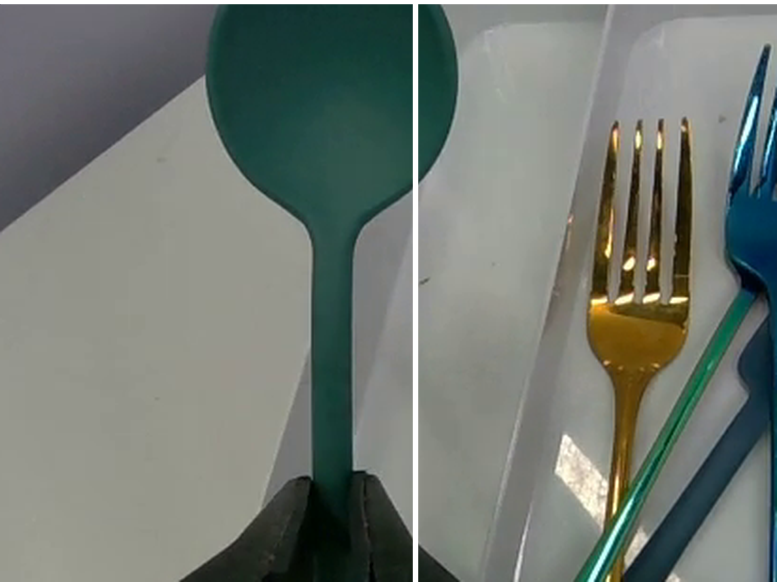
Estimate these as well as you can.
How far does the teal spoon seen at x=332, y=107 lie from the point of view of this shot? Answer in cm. Around 12.5 cm.
